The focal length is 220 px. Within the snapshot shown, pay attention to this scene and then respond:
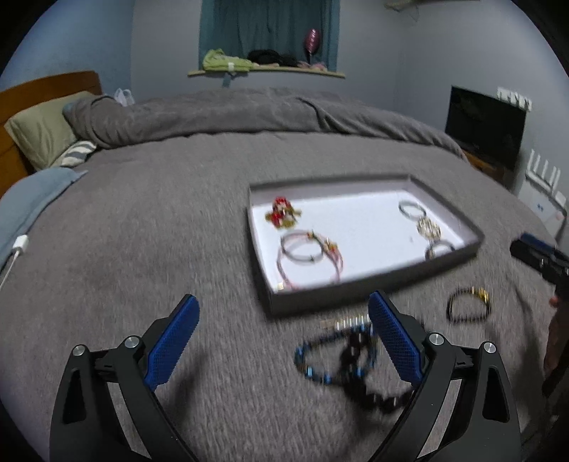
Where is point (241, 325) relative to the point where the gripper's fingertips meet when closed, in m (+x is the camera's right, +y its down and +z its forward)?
(-0.034, 0.038, 0.033)

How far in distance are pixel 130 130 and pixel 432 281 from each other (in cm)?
99.1

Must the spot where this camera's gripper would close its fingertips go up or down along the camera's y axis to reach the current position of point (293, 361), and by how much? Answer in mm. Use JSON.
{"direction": "down", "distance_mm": 56}

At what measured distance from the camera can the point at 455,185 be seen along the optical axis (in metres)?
0.420

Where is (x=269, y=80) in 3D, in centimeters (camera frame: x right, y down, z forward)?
(-14.9, -155.4, 181.5)

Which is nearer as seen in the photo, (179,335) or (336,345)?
(179,335)

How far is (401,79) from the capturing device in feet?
5.871

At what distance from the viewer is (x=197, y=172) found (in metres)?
0.412

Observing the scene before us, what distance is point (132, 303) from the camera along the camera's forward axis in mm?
168

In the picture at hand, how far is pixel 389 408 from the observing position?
0.094 meters

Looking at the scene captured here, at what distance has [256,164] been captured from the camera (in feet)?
1.465

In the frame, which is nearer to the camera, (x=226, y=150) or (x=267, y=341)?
(x=267, y=341)

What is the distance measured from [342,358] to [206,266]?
15.7cm

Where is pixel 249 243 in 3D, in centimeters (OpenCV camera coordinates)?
(-4.0, 1.0, 24.8)

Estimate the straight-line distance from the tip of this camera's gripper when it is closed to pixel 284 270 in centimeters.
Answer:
8.5

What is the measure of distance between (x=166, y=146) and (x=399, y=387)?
2.516 feet

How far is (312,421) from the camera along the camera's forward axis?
0.321 ft

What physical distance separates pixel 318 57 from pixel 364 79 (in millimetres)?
649

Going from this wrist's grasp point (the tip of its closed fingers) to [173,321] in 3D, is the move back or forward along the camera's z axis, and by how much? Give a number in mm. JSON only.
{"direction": "back", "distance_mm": 50}

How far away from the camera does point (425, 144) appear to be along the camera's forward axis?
0.742 meters

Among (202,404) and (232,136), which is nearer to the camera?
(202,404)

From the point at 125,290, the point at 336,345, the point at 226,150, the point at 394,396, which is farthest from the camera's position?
the point at 226,150

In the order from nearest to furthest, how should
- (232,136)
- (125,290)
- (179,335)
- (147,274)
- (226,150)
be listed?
(179,335)
(125,290)
(147,274)
(226,150)
(232,136)

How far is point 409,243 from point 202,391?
27.0 centimetres

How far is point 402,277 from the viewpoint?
7.05 inches

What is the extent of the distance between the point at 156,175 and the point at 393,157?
60.9 centimetres

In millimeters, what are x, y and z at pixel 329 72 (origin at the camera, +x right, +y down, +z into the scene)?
(482, -1724, 1829)
